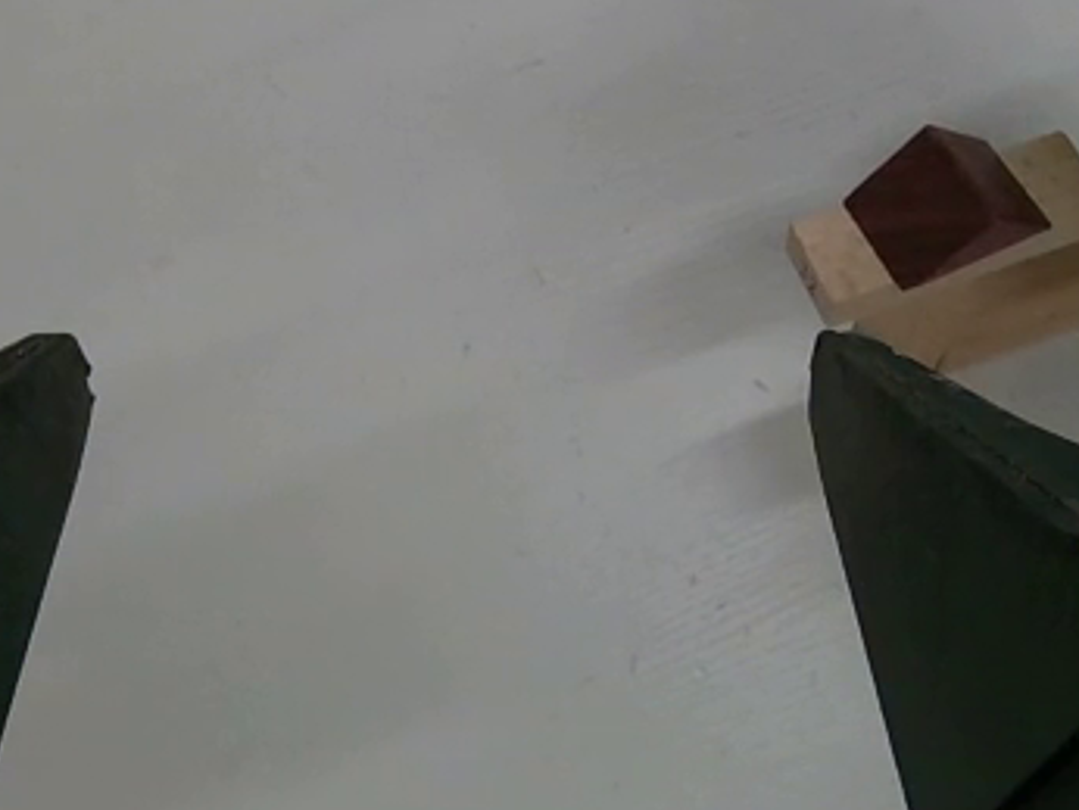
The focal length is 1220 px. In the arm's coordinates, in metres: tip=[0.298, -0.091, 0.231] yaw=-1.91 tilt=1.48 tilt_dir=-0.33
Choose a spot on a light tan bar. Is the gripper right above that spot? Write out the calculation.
Light tan bar: pixel (1033, 291)
Going straight down, the gripper lands at: (573, 727)
Error right in the image ≈ 0.144 m
Error up in the image ≈ 0.114 m
Image right, in the arm's axes = (cos(yaw), sin(yaw)) = (cos(-1.91), sin(-1.91)) = (-0.333, -0.943)
Image up, in the arm's axes = (-sin(yaw), cos(yaw)) = (0.943, -0.333)
Move = error right * image right + error up * image up = 0.144 * (-0.333, -0.943) + 0.114 * (0.943, -0.333) = (0.060, -0.174) m
Goal = tip + move = (0.298, -0.091) + (0.060, -0.174) = (0.358, -0.265) m
Distance to move = sqrt(0.060^2 + (-0.174)^2) = 0.184 m
Lined up (within 0.02 m)? 0.184 >= 0.02, so no
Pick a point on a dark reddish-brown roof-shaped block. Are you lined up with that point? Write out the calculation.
Dark reddish-brown roof-shaped block: pixel (943, 210)
Going straight down, the gripper lands at: (573, 727)
Error right in the image ≈ 0.099 m
Error up in the image ≈ 0.092 m
Image right, in the arm's axes = (cos(yaw), sin(yaw)) = (cos(-1.91), sin(-1.91)) = (-0.333, -0.943)
Image up, in the arm's axes = (-sin(yaw), cos(yaw)) = (0.943, -0.333)
Move = error right * image right + error up * image up = 0.099 * (-0.333, -0.943) + 0.092 * (0.943, -0.333) = (0.054, -0.124) m
Goal = tip + move = (0.298, -0.091) + (0.054, -0.124) = (0.352, -0.215) m
Distance to move = sqrt(0.054^2 + (-0.124)^2) = 0.135 m
Lined up (within 0.02 m)? 0.135 >= 0.02, so no
